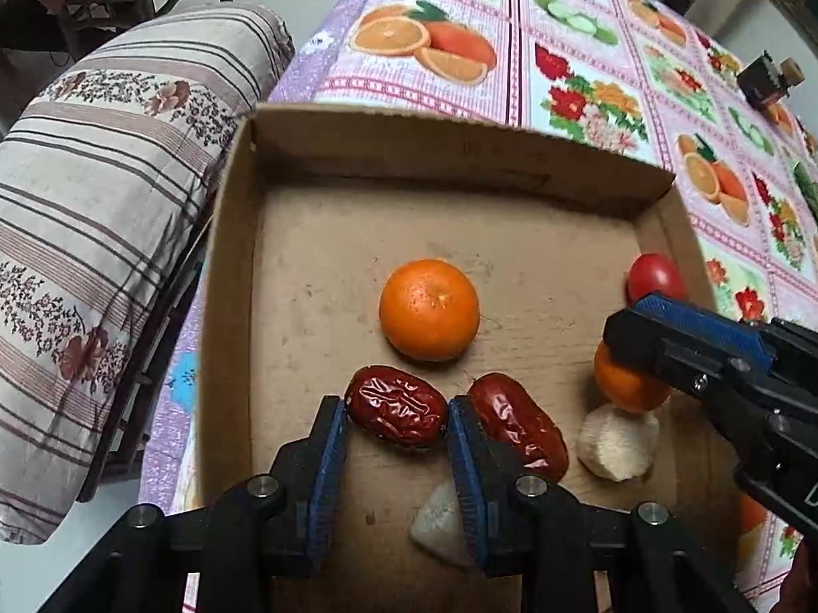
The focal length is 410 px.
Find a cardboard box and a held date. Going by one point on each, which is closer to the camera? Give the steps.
Cardboard box: at (450, 148), depth ~ 15.5 cm
Held date: at (393, 407), depth ~ 11.5 cm
Depths: 11.5 < 15.5
Closer: held date
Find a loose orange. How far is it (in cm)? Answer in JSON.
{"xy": [428, 310], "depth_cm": 12.8}
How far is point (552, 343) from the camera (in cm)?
16.4
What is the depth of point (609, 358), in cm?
12.8
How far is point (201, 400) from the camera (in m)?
0.096
